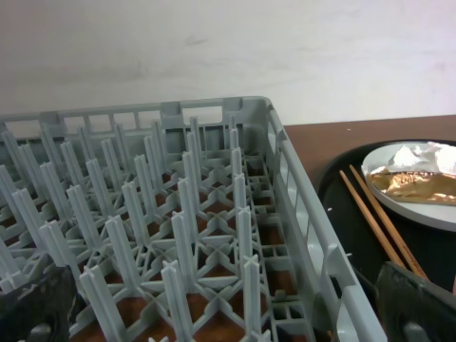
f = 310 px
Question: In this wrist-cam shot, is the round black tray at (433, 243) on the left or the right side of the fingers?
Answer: right

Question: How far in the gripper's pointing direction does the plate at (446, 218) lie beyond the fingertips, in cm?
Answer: ~22.1 cm

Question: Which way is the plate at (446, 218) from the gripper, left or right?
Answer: right

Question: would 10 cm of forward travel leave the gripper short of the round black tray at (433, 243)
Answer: yes

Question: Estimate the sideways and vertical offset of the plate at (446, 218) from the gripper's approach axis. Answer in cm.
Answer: 25.0 cm right and 13.0 cm down

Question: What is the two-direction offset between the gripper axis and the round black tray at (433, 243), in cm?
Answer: 21.5 cm right and 13.6 cm down

